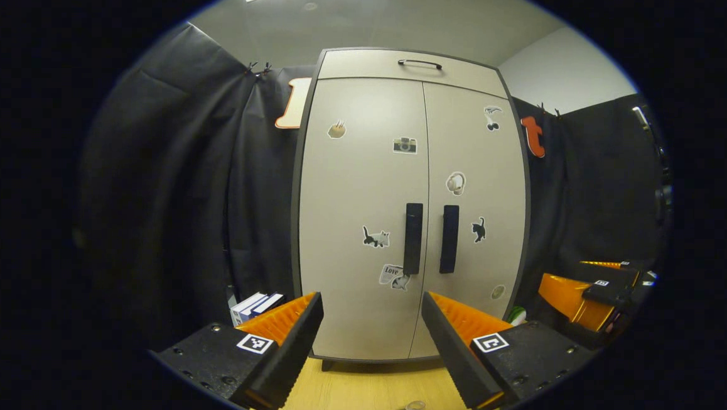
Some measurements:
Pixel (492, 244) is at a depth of 34.9cm.
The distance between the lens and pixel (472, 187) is 35.6cm.
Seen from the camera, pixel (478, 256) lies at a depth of 35.0cm.
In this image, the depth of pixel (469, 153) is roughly 35.9cm.
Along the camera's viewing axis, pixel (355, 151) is 36.8cm out.
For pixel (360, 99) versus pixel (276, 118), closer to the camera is pixel (360, 99).
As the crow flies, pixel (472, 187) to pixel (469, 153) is 8.3cm.
